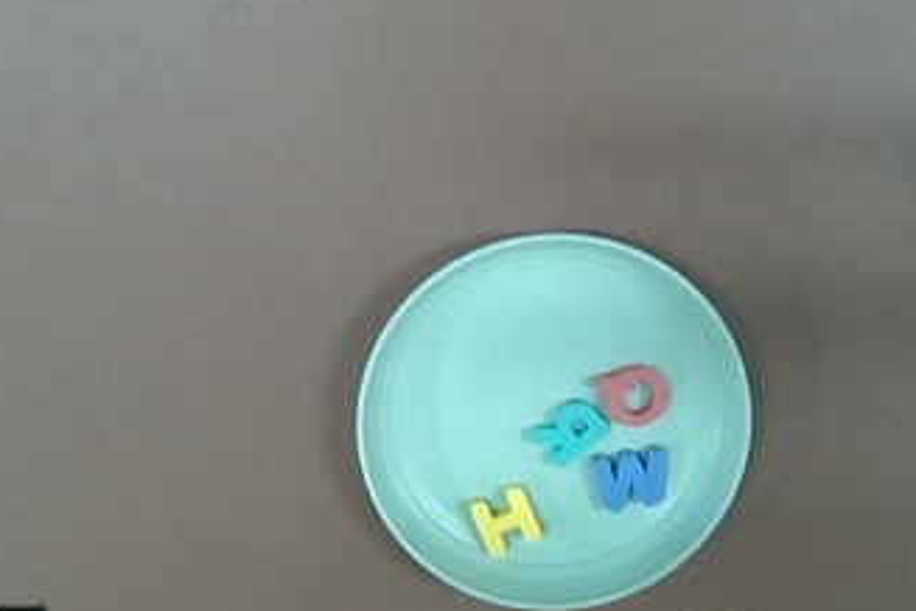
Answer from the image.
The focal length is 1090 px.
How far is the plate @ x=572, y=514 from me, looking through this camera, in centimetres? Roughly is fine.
Roughly 58 centimetres from the viewpoint.
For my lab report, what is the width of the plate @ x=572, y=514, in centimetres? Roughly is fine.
Somewhere near 20 centimetres.
